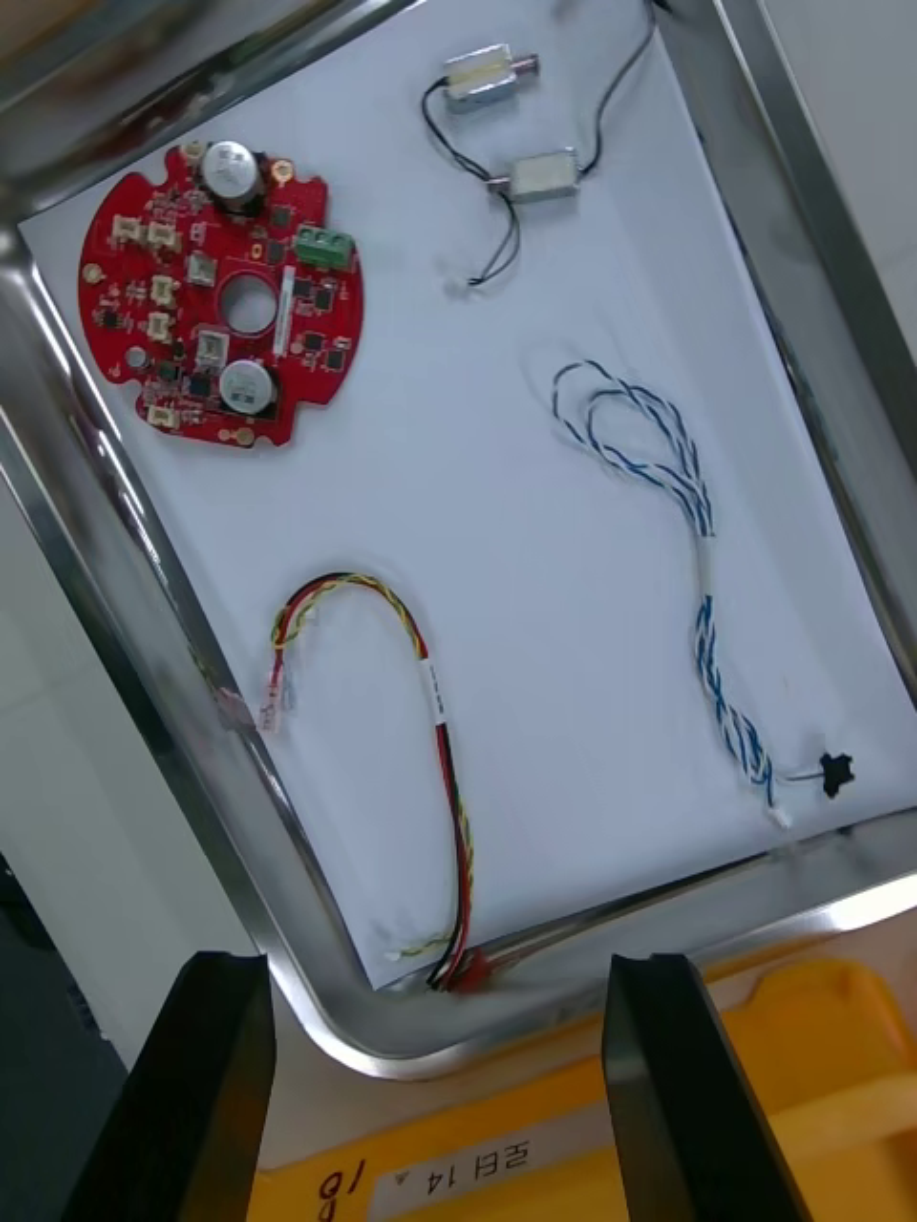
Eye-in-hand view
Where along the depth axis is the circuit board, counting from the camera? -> It's 234 millimetres away.
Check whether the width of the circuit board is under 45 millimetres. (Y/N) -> N
